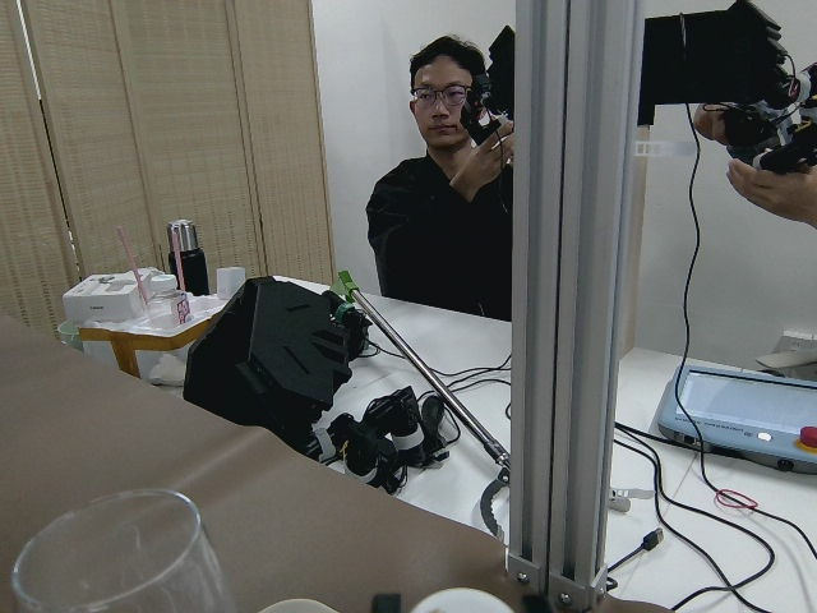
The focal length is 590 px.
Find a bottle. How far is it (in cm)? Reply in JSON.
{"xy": [194, 264], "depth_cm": 117.5}
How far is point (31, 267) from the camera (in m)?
1.57
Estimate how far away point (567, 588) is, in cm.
40.8
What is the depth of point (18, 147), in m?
1.50
